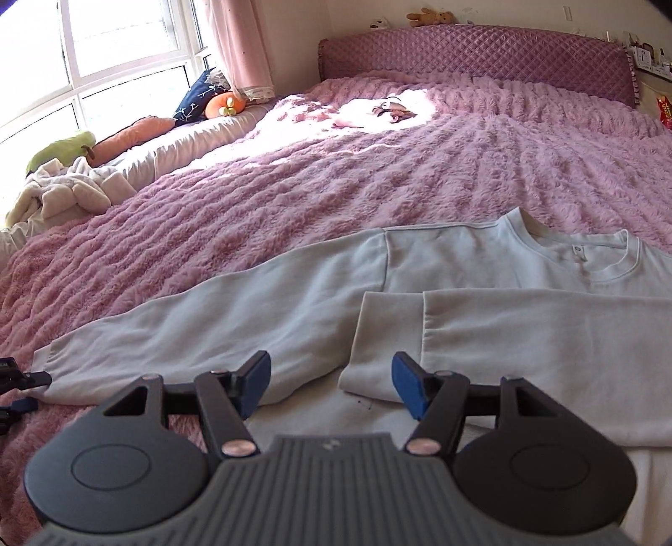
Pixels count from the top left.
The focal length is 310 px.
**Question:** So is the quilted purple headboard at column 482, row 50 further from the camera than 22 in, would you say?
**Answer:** Yes.

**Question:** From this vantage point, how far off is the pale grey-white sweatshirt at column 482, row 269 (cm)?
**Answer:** 29.0

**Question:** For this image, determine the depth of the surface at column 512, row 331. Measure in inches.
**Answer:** 8.6

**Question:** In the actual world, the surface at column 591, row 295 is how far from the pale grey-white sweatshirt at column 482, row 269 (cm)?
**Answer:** 12.0

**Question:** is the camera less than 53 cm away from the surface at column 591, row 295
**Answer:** Yes.

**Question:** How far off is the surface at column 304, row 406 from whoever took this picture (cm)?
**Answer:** 20.9

